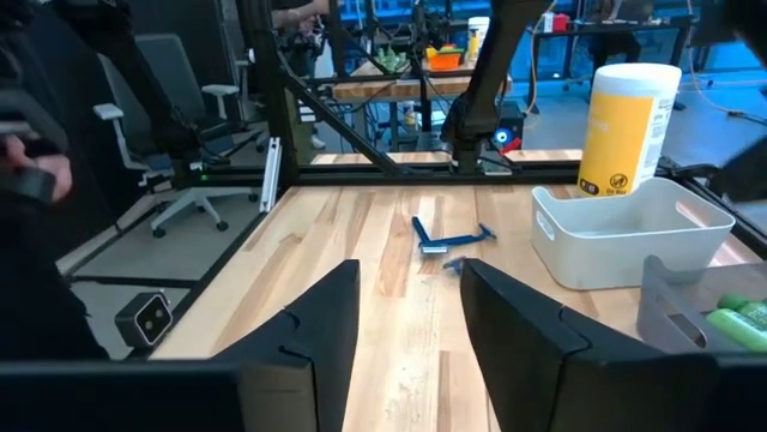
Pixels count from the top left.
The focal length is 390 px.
to get to the green tube located at (734, 324), which way does the gripper go and how far on each axis
Answer in a sentence. Go 324 mm right, 172 mm down and 213 mm forward.
